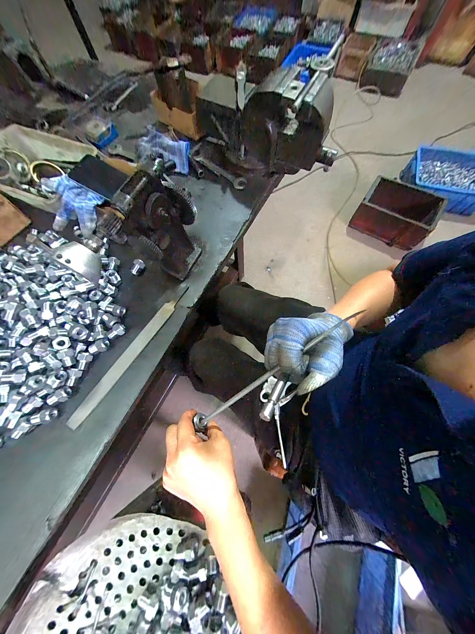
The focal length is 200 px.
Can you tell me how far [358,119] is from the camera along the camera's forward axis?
1.554 metres

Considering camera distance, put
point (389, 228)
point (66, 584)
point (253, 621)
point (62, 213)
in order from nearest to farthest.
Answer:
point (253, 621) < point (66, 584) < point (62, 213) < point (389, 228)

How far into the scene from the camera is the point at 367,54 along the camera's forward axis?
1669 millimetres

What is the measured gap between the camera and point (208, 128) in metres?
0.501

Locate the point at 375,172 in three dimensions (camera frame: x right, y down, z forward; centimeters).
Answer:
(91.2, -95.2, 133.3)

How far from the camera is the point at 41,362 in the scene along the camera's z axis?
333 mm

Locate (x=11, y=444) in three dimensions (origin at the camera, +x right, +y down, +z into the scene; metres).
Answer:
(-0.359, 0.202, 0.321)

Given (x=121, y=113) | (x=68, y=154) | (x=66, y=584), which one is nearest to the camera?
(x=66, y=584)

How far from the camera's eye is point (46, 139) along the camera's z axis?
472 mm

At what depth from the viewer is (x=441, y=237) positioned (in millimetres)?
1354

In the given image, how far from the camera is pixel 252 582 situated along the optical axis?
0.627 ft

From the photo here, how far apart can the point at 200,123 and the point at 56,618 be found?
0.944 metres

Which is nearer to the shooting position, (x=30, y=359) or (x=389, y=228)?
(x=30, y=359)

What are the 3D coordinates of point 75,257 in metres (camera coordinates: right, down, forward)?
(-0.180, -0.066, 0.224)

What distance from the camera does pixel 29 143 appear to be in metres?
0.500

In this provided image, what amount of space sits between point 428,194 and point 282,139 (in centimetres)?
120.0

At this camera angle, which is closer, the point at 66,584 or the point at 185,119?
the point at 66,584

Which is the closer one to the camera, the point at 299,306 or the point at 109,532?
the point at 109,532

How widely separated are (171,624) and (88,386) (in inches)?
13.94

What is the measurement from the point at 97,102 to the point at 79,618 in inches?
45.22

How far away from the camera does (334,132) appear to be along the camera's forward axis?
152.2 cm

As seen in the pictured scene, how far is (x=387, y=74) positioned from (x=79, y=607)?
2.950 metres

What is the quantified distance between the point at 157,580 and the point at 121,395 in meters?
0.277
